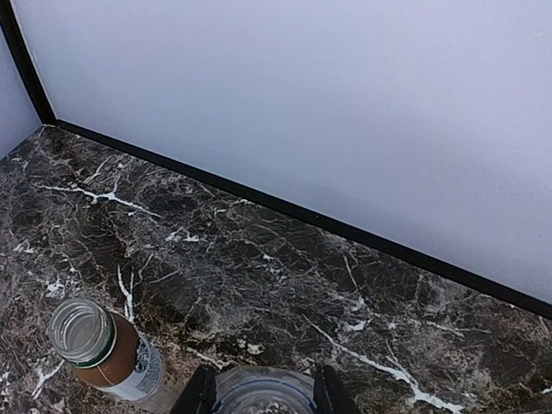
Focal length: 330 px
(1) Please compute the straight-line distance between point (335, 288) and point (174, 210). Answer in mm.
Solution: about 232 mm
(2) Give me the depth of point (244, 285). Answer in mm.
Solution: about 359 mm
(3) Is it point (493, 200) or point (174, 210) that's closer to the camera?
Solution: point (493, 200)
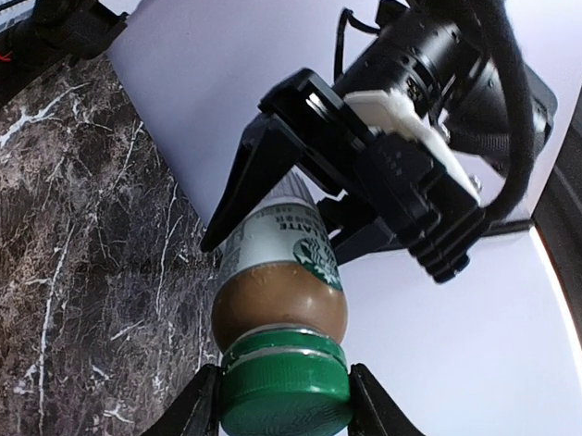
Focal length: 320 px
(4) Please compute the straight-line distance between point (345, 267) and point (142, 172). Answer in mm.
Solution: about 591 mm
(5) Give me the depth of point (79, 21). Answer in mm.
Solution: about 216 mm
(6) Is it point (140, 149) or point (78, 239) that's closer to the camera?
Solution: point (78, 239)
